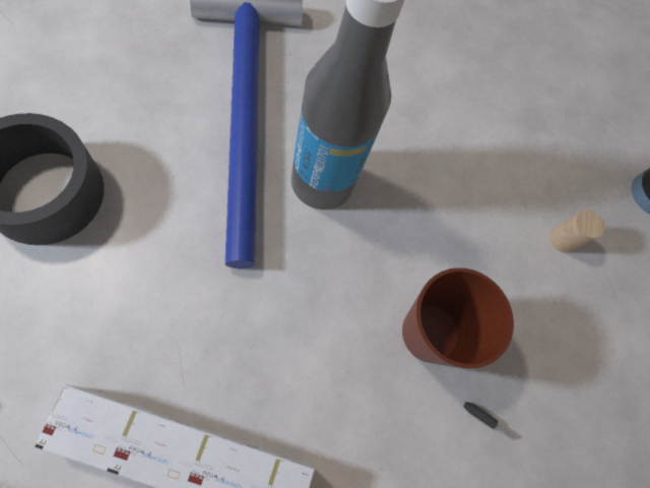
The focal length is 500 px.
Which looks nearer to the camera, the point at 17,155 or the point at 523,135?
the point at 17,155

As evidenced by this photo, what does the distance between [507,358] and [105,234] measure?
36.4 cm

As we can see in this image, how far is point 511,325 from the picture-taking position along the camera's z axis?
1.202 ft

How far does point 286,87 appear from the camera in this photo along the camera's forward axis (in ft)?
1.632

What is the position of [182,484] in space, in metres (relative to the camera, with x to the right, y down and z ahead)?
(-0.097, 0.163, 0.339)

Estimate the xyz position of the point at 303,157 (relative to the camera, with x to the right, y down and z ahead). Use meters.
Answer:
(-0.017, -0.068, 0.393)

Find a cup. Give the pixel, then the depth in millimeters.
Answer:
(459, 320), 431 millimeters

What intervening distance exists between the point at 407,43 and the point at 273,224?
25.4 centimetres

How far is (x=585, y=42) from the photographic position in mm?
570

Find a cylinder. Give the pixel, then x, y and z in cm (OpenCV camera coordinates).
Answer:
(577, 231), at (22.4, -1.1, 44.3)

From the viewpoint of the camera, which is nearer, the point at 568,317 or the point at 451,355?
the point at 451,355

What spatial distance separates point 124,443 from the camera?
1.124ft

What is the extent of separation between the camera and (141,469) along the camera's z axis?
33.9cm

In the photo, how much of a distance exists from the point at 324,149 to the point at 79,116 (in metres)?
0.249

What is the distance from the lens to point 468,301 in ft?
1.339

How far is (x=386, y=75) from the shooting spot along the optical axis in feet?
1.035

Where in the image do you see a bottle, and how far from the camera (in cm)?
(344,105), 31.6 cm

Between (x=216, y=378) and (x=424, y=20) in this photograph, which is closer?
(x=216, y=378)

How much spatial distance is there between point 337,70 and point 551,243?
0.964 feet

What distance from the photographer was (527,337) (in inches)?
17.57

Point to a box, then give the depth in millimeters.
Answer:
(160, 447), 345 millimeters
